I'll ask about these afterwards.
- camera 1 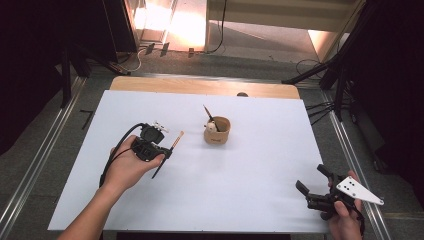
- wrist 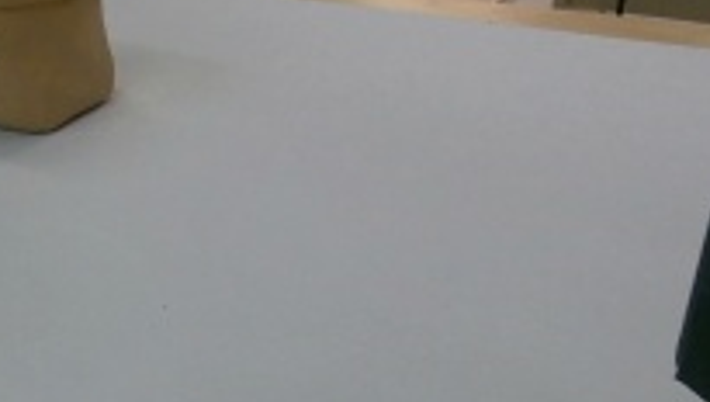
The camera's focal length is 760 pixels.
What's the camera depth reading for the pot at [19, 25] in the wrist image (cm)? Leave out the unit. 30.4
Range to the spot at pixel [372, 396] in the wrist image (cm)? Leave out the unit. 19.6
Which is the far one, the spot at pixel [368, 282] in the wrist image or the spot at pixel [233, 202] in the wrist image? spot at pixel [233, 202] in the wrist image
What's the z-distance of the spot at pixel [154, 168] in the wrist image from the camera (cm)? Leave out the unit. 30.3
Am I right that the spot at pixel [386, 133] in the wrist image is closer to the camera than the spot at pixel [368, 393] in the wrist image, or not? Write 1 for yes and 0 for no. 0
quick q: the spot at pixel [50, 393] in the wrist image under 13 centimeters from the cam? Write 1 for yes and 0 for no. 0
